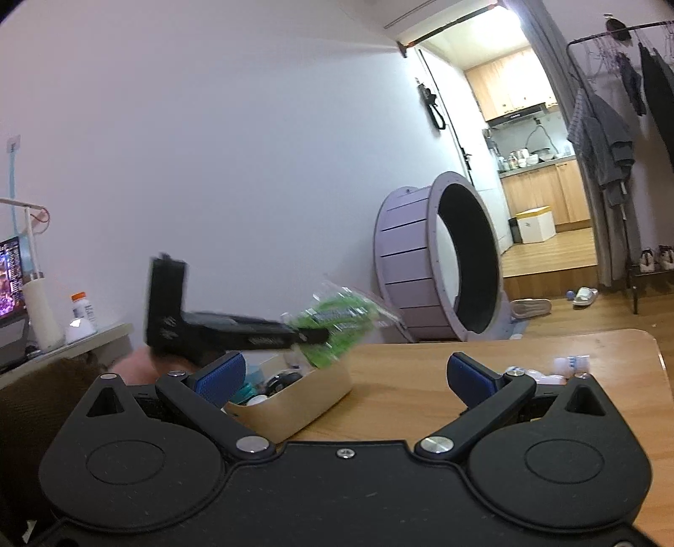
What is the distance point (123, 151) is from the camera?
76.9 centimetres

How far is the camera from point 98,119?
69.3 centimetres

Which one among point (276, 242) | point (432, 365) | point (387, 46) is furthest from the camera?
point (387, 46)

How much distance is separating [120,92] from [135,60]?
0.169m

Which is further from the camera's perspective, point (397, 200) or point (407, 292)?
point (397, 200)

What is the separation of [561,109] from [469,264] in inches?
46.78

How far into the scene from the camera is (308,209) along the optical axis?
1.271m

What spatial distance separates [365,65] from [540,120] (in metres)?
2.644

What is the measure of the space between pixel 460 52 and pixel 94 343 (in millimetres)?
4080

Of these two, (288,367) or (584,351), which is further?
(288,367)

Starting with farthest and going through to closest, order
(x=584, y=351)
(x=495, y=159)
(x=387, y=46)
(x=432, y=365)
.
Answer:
1. (x=495, y=159)
2. (x=387, y=46)
3. (x=432, y=365)
4. (x=584, y=351)

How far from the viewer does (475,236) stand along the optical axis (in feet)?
5.627

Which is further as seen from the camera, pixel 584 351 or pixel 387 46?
pixel 387 46

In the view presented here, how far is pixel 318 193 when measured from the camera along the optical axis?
4.322 ft

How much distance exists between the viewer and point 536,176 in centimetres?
286.3

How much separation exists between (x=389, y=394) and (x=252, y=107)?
1193mm

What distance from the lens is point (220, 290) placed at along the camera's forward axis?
989 millimetres

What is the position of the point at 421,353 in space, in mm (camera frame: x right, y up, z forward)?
(135, -131, 536)

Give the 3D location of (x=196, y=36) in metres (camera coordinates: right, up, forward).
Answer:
(-0.633, 1.038, 0.929)

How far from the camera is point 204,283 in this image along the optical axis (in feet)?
3.119

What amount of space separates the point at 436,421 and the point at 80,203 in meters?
1.037

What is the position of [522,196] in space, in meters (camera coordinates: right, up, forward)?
(1.999, 0.934, 3.053)

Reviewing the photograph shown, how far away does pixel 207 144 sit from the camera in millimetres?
981
